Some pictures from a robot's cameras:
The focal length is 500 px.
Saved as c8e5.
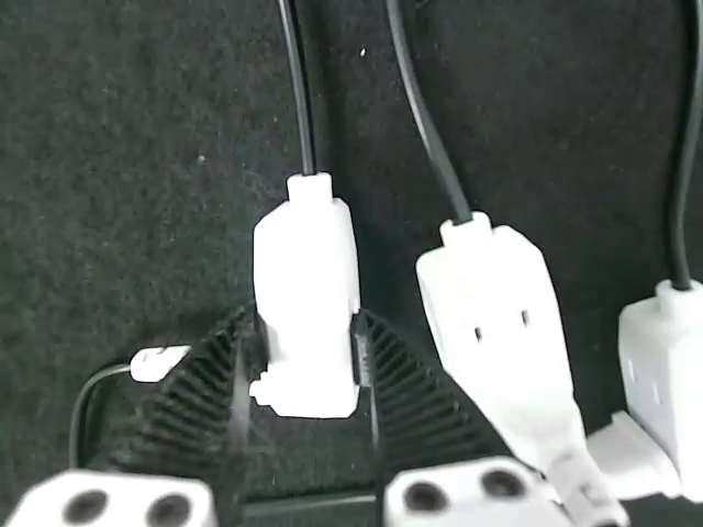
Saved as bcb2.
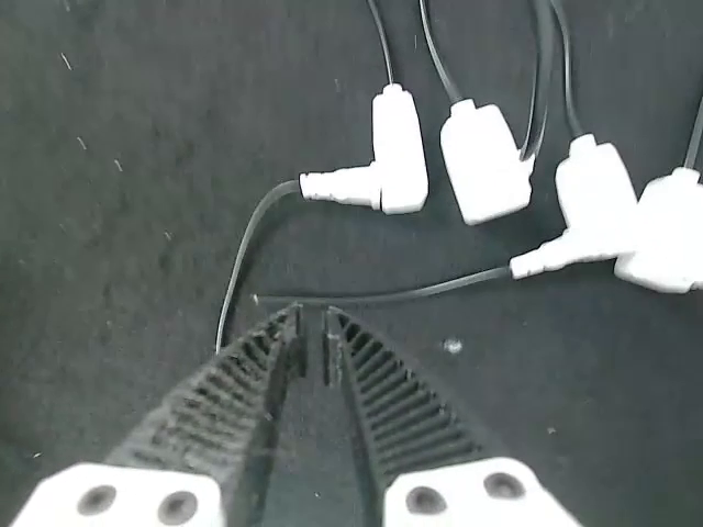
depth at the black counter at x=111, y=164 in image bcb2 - 257 millimetres
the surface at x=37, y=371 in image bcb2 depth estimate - 255 millimetres
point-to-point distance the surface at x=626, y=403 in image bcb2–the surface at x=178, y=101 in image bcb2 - 272 millimetres
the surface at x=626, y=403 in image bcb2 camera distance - 249 millimetres
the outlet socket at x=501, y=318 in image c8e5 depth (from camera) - 116 millimetres
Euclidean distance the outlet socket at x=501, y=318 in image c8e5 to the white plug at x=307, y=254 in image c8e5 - 48 millimetres
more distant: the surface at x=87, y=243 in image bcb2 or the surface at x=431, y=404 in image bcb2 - the surface at x=87, y=243 in image bcb2
